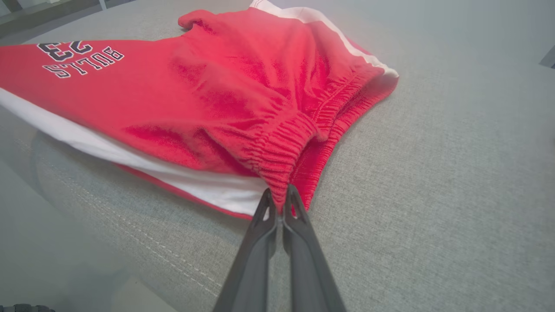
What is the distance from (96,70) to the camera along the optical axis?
176mm

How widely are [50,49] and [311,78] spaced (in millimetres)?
236

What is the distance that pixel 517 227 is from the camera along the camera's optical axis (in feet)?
0.426

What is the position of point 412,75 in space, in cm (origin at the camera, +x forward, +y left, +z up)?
(22.4, -14.4, 10.5)

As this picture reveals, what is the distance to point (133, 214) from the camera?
16.2cm

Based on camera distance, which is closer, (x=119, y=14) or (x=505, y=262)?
(x=505, y=262)

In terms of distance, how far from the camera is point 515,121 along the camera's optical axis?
0.180 meters

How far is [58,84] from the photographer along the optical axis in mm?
161

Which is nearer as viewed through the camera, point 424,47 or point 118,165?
point 118,165

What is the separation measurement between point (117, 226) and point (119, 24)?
1.278 feet

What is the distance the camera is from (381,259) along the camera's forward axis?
5.03 inches

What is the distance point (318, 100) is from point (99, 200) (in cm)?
19.8

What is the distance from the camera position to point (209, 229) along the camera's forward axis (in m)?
0.148

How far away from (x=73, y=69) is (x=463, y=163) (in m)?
0.323

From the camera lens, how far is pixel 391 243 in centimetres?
13.2

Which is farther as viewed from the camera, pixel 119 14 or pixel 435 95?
pixel 119 14

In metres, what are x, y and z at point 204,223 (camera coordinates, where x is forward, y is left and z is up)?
(0.150, 0.052, -0.036)
